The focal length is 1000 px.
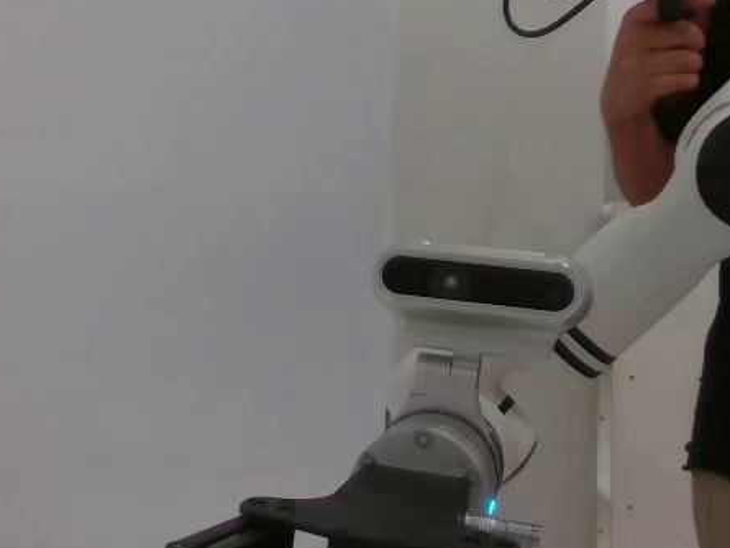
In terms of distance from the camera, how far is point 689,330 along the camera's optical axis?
1.592 metres

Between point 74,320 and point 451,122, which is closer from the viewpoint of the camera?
point 74,320

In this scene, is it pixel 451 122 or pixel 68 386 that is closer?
pixel 68 386

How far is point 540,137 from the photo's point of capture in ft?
5.106

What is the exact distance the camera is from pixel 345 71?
2.668ft

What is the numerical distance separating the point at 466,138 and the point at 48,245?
2.824 feet

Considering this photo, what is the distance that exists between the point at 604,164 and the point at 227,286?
2.931 ft

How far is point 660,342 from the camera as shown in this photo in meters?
1.594

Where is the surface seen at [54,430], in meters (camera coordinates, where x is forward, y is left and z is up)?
(0.827, 0.253, -0.129)

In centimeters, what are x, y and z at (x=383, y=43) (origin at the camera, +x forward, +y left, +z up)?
(81.1, -1.5, 18.7)

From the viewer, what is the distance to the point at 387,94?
0.811 metres

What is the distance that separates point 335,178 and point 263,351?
0.505ft

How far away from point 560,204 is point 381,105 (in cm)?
80.3

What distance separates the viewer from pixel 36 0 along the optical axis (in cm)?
83.1

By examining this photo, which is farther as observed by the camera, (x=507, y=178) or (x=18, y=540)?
(x=507, y=178)

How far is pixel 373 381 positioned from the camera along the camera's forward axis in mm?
813

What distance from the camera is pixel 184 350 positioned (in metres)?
0.821

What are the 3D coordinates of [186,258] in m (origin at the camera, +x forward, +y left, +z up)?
(0.822, 0.146, 0.013)

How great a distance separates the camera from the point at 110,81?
826mm

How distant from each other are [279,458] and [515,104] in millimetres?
901

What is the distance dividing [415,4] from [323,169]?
32.24 inches
